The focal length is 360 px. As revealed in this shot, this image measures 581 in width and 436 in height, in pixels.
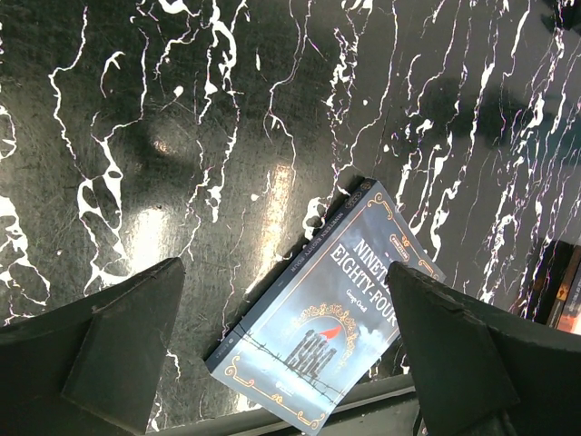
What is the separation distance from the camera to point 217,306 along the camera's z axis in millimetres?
277

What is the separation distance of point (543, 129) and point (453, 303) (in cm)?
47.9

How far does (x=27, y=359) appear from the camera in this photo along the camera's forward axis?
60mm

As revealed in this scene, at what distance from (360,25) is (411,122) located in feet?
0.330

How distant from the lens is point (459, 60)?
34.5 centimetres

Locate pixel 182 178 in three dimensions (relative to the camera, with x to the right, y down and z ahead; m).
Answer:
(-0.074, -0.029, 0.238)

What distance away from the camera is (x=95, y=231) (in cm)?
21.9

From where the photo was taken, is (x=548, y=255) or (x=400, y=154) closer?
(x=400, y=154)

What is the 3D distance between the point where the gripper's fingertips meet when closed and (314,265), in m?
0.149

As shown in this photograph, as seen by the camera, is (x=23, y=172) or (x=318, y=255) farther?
(x=318, y=255)

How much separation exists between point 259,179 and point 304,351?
157 mm

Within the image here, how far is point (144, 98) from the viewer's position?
214 mm

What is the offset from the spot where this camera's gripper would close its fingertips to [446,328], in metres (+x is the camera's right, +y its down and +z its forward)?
(0.044, 0.010, -0.053)

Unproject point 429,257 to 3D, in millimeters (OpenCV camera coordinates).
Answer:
(157, 41, 400)

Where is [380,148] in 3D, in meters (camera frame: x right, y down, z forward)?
(0.081, -0.066, 0.321)

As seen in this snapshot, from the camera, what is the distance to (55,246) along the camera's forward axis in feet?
0.688

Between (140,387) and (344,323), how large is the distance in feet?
0.806

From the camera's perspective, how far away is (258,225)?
0.277 m

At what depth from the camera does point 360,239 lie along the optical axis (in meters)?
0.314

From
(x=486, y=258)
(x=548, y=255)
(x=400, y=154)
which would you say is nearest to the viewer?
(x=400, y=154)

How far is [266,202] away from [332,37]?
0.135 meters

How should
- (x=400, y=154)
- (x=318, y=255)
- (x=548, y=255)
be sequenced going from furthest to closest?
1. (x=548, y=255)
2. (x=400, y=154)
3. (x=318, y=255)

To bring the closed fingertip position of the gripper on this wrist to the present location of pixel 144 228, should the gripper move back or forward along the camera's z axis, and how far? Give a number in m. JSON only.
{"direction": "forward", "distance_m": 0.084}

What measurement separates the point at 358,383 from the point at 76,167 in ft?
1.150

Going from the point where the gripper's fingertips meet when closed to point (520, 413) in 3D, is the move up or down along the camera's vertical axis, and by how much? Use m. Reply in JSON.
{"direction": "down", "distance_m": 0.018}

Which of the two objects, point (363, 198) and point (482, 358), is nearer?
point (482, 358)

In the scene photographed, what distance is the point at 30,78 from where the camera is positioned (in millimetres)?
184
